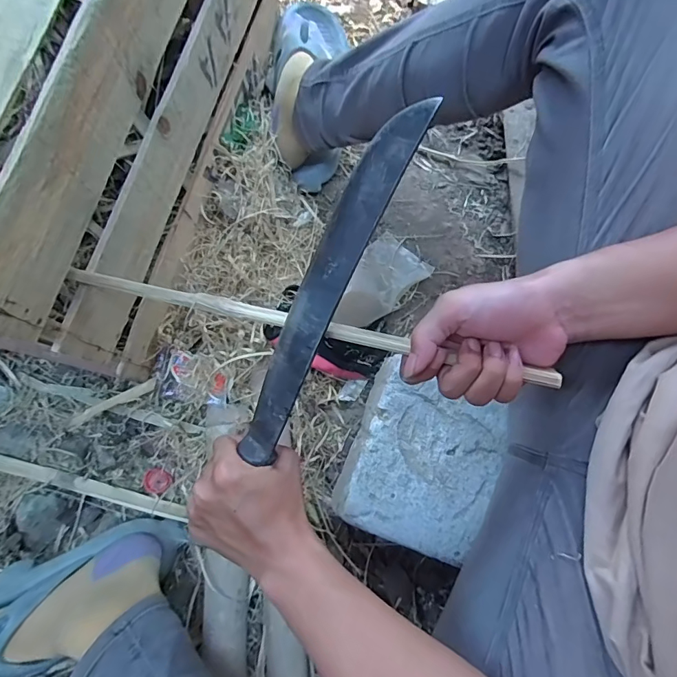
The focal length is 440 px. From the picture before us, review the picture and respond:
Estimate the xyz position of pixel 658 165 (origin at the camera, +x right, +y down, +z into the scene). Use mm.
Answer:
(233, -126, 317)

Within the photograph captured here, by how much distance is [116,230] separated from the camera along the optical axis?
0.414 m

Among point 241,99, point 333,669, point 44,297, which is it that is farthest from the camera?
point 241,99

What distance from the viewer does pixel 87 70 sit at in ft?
1.055

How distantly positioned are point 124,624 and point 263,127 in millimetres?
616

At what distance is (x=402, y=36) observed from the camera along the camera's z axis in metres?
0.457

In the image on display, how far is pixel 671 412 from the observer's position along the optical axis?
283 millimetres

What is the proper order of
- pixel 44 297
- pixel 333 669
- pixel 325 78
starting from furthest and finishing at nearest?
pixel 325 78 → pixel 44 297 → pixel 333 669

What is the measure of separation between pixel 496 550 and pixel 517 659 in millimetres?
74

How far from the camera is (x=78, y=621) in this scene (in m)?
0.418

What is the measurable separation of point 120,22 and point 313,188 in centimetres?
33.5

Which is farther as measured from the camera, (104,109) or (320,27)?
(320,27)

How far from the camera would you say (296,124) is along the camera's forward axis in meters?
0.572

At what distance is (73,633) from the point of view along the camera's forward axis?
1.378 ft

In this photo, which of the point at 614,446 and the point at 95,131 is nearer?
the point at 614,446

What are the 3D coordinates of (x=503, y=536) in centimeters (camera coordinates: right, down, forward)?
(13.5, 16.2, 35.6)

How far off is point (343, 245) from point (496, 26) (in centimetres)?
26.9

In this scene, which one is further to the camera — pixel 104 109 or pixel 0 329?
pixel 104 109

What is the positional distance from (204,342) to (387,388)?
0.820 feet

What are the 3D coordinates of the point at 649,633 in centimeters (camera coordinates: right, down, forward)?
(19.5, 18.5, 27.3)

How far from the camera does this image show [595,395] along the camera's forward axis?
0.331 metres

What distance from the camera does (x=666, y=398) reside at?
0.959ft

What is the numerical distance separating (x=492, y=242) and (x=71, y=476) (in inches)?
26.01
